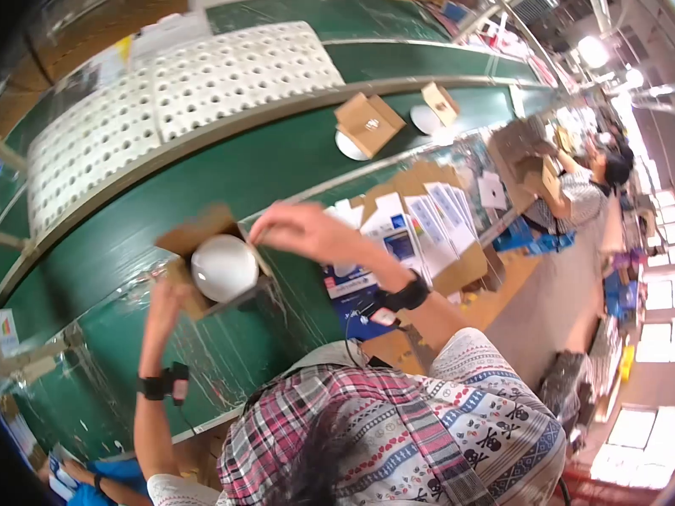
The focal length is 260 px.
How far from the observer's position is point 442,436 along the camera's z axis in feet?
0.528

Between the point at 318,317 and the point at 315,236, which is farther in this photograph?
the point at 318,317

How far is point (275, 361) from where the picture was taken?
1.920ft

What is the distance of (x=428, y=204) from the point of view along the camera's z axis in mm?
637

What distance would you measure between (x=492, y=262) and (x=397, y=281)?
132.3cm

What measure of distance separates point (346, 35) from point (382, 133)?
19.21 inches

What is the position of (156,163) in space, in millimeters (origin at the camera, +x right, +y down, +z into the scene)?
(-423, -199, 466)

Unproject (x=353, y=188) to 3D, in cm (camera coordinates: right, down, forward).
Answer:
(4.1, -16.8, 65.8)

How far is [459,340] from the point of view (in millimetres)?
305

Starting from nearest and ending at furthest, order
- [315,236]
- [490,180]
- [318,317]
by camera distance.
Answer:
[315,236] < [318,317] < [490,180]

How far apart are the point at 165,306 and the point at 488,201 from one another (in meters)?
1.030

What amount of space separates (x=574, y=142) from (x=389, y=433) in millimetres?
2458

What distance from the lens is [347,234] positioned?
0.945ft

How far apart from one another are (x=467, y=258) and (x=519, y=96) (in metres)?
1.223

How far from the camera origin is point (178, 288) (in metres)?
0.333

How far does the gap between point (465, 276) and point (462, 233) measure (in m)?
0.122

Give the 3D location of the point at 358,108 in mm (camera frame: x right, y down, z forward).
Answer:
(48, -365, 586)

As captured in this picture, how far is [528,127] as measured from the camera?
30.04 inches

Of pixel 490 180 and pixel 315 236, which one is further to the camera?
pixel 490 180

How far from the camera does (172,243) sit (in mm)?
305

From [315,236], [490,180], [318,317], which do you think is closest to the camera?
[315,236]

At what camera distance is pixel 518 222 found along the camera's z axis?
4.305ft
